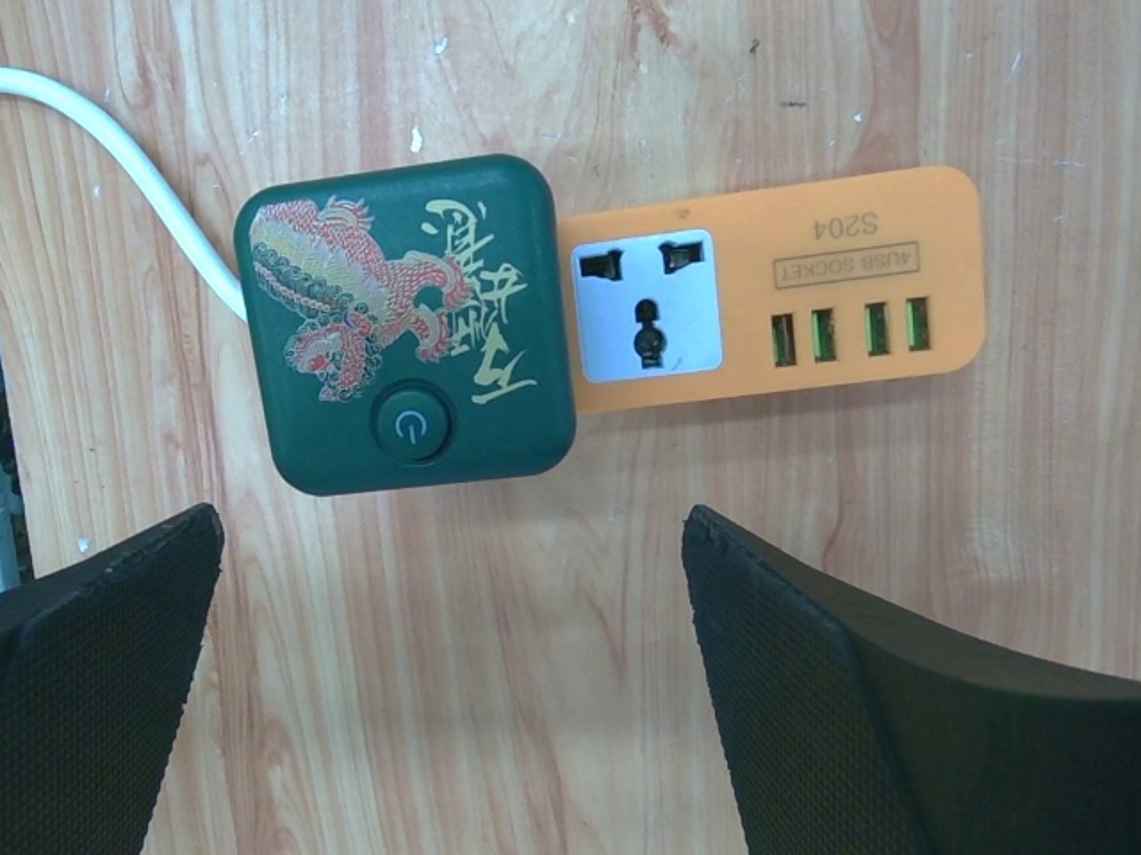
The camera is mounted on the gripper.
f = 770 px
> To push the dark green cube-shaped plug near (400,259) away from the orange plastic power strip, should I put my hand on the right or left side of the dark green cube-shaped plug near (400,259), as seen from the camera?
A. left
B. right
B
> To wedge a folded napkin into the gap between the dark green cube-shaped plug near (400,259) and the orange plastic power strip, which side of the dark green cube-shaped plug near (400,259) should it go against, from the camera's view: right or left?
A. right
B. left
A
